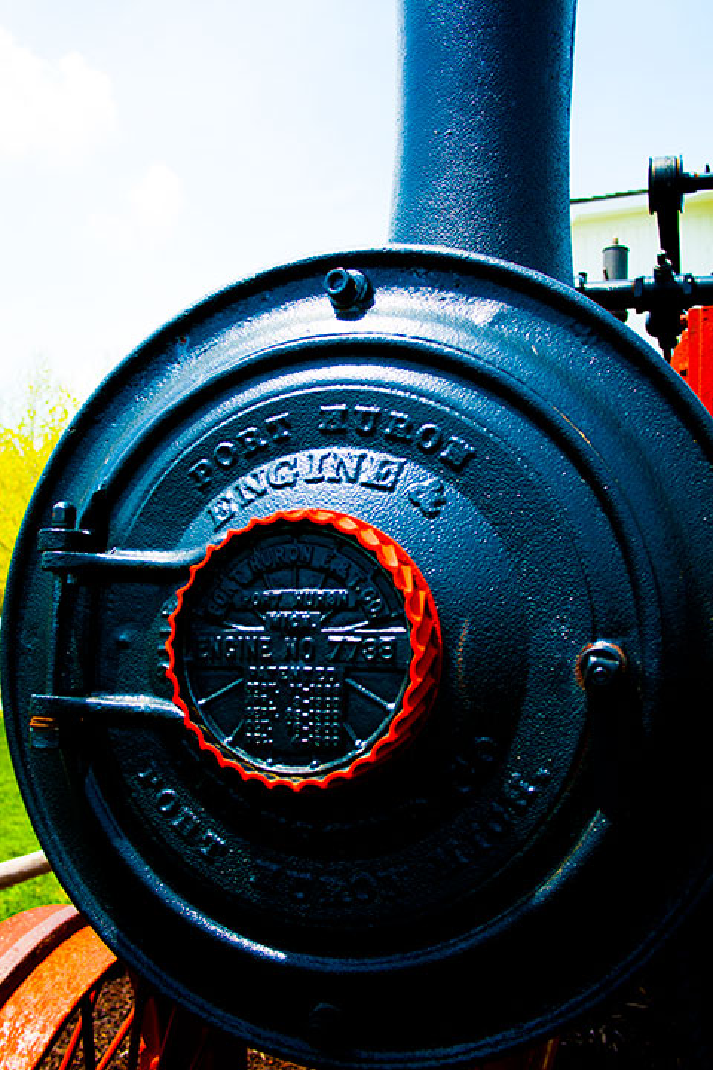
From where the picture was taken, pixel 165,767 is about 1.3 m away.
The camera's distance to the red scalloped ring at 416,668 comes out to 1.2 m.
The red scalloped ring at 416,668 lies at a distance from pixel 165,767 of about 0.3 m.
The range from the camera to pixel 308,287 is 1.4 m.
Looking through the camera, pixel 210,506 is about 1.3 m away.
